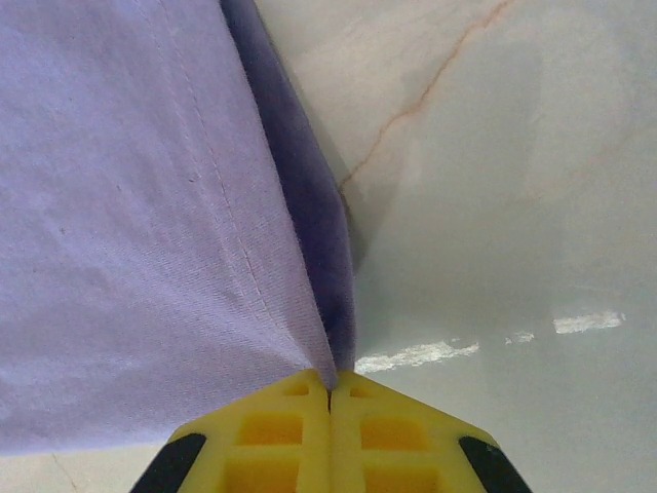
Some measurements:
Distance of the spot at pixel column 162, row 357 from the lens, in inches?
5.4in
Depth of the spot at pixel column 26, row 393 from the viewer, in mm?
163mm
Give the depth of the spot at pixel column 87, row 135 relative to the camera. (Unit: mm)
118mm
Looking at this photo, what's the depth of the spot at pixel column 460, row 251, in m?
0.100m
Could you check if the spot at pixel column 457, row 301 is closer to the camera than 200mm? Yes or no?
Yes
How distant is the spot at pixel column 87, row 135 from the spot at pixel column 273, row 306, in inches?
3.0in
